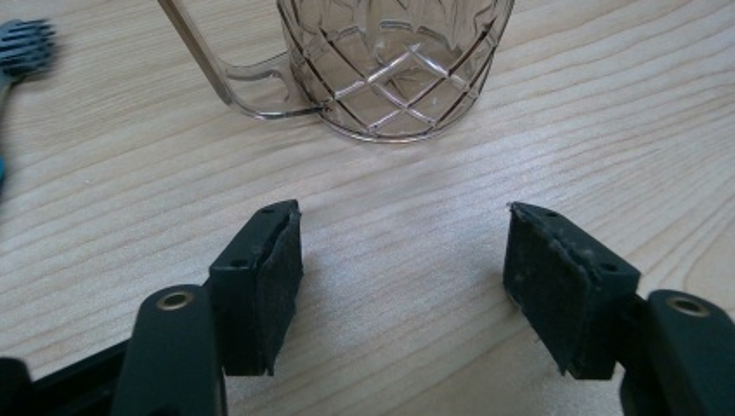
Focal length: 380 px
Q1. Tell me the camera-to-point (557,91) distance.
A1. 145 millimeters.

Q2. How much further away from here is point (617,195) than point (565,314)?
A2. 52 millimeters.

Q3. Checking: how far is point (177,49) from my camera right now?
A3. 157 millimeters.

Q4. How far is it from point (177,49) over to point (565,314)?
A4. 169 millimeters.

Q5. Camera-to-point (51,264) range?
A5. 108 millimeters.

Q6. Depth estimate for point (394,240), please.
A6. 113 millimeters.

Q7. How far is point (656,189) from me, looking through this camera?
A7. 123 millimeters.

